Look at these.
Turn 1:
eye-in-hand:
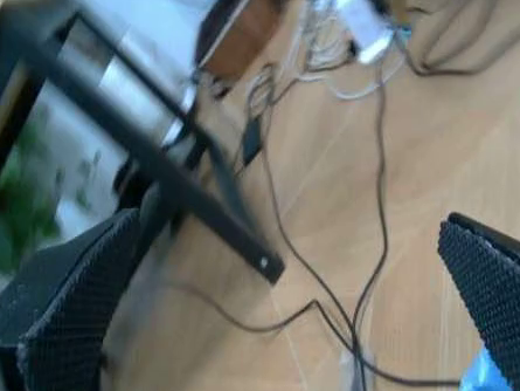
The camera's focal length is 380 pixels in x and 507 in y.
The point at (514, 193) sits fifty-nine centimetres from the camera.
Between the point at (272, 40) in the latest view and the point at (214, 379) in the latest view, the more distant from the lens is the point at (272, 40) in the latest view.
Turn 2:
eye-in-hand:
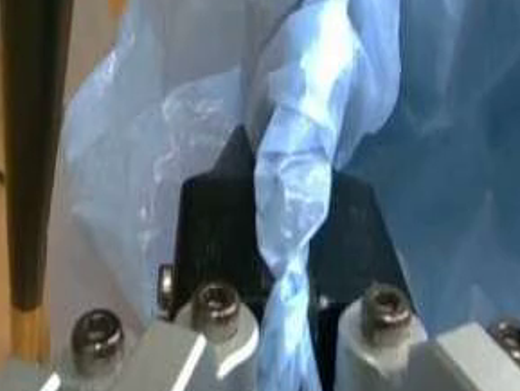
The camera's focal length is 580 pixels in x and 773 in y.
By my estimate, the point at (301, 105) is nine centimetres from the camera.
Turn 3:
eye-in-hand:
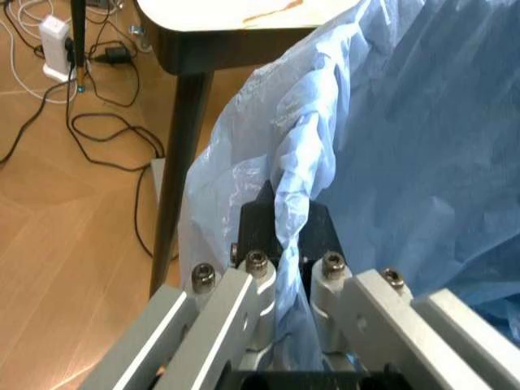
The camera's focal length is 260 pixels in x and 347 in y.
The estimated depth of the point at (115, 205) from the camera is ninety centimetres.
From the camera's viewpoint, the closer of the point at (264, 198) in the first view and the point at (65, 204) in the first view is the point at (264, 198) in the first view.
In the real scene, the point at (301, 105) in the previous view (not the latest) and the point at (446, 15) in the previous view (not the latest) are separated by nine centimetres, point to point.
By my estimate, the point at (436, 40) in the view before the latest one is seventeen centimetres from the camera.
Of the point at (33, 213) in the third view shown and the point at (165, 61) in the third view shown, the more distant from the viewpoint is the point at (33, 213) in the third view shown.
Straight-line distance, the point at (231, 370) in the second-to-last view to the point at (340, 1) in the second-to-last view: five centimetres.
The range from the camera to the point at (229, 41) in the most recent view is twenty-five centimetres.
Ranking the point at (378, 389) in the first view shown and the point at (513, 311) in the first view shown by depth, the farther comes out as the point at (378, 389) in the first view shown.
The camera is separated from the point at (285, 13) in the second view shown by eleven centimetres.
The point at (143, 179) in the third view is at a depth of ninety-eight centimetres.
